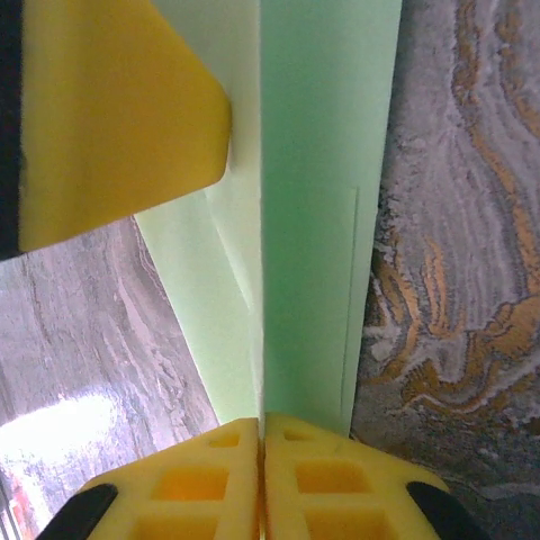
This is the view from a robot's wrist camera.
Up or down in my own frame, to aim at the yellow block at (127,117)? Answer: Up.
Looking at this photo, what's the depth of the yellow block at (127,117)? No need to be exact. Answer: 5 centimetres.
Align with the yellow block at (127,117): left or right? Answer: Left.
